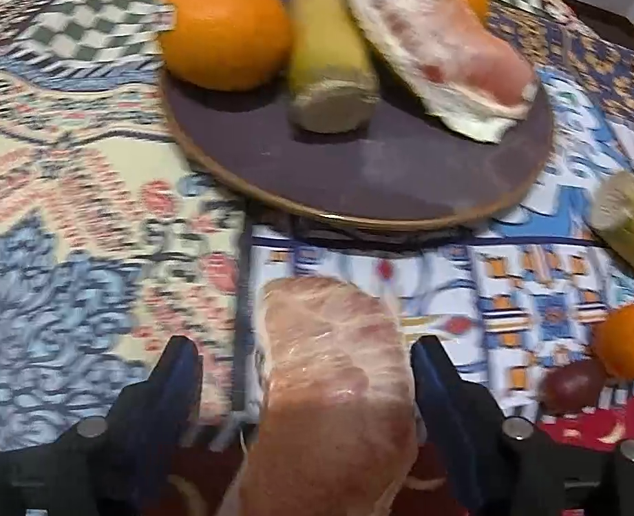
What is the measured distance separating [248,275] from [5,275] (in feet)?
0.301

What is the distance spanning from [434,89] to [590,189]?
0.093 m

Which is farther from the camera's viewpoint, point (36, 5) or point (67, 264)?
point (36, 5)

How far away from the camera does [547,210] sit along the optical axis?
0.545 ft

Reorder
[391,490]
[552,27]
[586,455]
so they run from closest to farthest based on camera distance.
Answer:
[586,455] → [391,490] → [552,27]

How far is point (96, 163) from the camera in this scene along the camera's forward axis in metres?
0.151

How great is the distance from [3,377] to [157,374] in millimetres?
67

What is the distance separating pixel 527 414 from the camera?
12.5 cm

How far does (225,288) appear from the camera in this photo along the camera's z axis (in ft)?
0.458

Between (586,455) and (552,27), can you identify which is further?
(552,27)

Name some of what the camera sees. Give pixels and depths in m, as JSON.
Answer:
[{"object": "brown plate", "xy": [372, 164], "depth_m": 0.169}, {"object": "peeled pomelo segment", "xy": [317, 434], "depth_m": 0.095}]

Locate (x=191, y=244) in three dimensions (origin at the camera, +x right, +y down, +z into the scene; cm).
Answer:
(-4.4, -0.4, 14.5)

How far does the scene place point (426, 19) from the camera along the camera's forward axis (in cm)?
16.0

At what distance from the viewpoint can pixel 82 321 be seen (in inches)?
4.85

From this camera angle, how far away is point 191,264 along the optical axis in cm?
14.2

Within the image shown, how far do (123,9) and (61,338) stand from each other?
0.209 m

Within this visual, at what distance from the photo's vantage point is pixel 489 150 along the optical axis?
0.174 m

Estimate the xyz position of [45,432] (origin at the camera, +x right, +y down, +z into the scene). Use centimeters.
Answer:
(-8.3, 5.5, 10.3)
